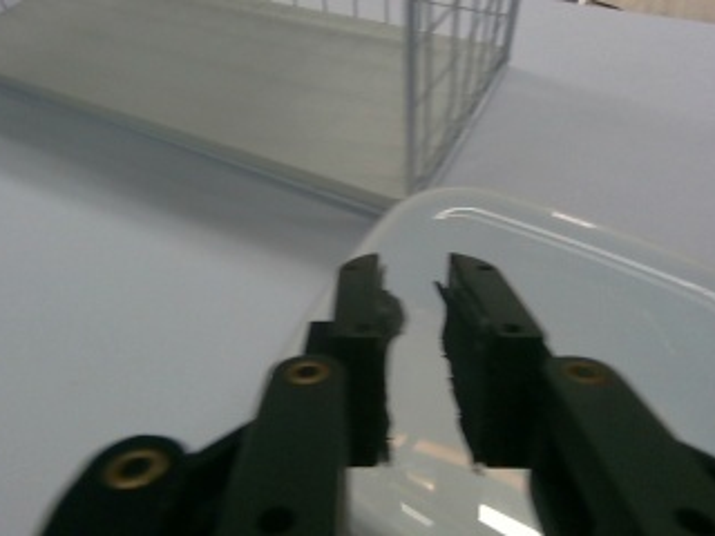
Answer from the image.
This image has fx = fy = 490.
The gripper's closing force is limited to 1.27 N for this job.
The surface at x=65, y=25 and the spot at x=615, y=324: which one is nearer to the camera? The spot at x=615, y=324, by the look of it.
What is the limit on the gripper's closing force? 1.27 N
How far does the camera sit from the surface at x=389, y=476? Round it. Approximately 0.18 meters.
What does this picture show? A black two-fingered gripper is held over a pale, shiny, round-cornered container on a light surface, with a wire-sided rack or basket behind it.
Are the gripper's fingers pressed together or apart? The fingers are apart, with a gap between them.
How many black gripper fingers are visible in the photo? There are two black gripper fingers.
